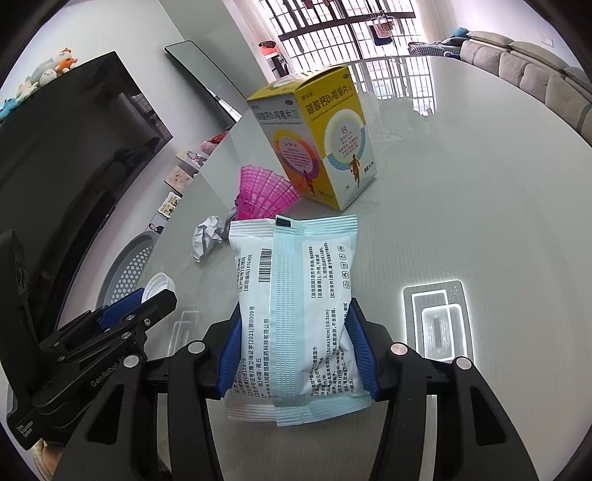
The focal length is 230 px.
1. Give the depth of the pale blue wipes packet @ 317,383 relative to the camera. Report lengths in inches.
3.5 inches
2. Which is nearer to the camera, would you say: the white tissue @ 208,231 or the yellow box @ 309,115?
the yellow box
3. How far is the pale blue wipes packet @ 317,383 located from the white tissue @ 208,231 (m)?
0.187 meters
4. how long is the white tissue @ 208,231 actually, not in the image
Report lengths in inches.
1.7 inches
